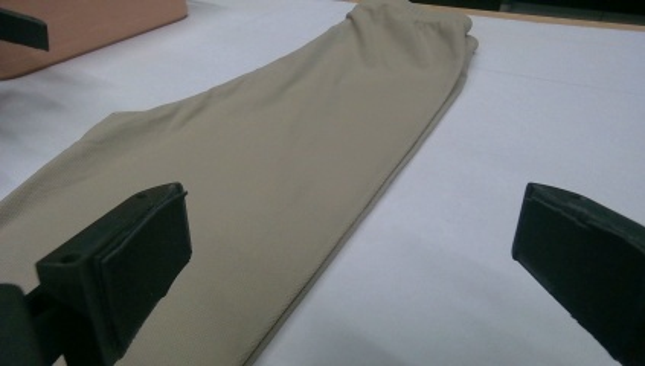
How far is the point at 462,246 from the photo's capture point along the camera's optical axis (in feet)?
0.523

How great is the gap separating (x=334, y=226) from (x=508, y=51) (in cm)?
28.1

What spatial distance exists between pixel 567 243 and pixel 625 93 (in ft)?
0.901

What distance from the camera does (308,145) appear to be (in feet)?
0.728

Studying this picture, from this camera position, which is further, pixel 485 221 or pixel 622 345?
pixel 485 221

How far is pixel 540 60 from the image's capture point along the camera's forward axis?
0.307 meters

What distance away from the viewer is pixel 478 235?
0.536ft

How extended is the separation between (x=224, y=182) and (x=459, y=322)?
14.3 cm

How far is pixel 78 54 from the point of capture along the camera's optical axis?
1.202 feet

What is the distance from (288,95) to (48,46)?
0.662ft

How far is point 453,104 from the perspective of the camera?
25.5 centimetres

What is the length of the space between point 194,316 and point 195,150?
0.389 feet

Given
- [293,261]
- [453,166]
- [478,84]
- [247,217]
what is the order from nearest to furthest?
[293,261]
[247,217]
[453,166]
[478,84]

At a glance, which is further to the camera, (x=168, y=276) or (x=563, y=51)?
(x=563, y=51)

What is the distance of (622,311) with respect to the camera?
2.46 inches

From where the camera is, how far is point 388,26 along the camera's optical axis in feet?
1.036

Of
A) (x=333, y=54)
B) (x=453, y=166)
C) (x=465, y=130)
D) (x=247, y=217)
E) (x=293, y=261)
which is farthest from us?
(x=333, y=54)

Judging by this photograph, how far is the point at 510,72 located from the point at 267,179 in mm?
239

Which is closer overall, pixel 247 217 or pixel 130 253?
pixel 130 253

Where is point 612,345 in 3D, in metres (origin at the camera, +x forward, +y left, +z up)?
(0.065, -0.057, -0.032)

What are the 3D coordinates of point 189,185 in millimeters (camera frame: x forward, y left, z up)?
(197, 79, -1)

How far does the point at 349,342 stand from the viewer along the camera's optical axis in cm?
12.8

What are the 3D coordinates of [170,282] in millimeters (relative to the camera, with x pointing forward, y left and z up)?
(79, 36, -24)
